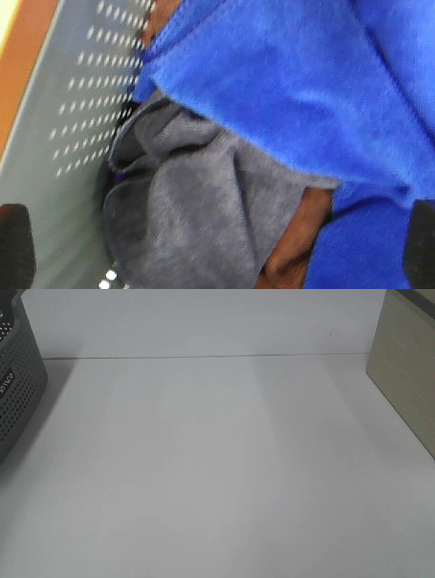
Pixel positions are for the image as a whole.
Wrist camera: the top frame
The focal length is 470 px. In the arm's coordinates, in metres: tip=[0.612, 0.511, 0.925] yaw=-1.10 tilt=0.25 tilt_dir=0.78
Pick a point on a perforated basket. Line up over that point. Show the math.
Perforated basket: at (92, 95)
Spot straight below the gripper: (231, 150)
Gap right in the picture ≈ -0.061 m
Gap up in the picture ≈ 0.028 m
Picture right, in the arm's axes = (cos(yaw), sin(yaw)) = (cos(-1.10), sin(-1.10)) = (0.454, -0.891)
Picture up, in the arm's axes = (-sin(yaw), cos(yaw)) = (0.891, 0.454)
Move = gap right × picture right + gap up × picture up = -0.061 × (0.454, -0.891) + 0.028 × (0.891, 0.454) = (-0.003, 0.067) m
Goal = tip + move = (0.612, 0.511) + (-0.003, 0.067) = (0.609, 0.578) m
Length of the move = √((-0.003)² + 0.067²) = 0.067 m
Lined up to begin with (within 0.02 m)? 0.067 ≥ 0.02, so no
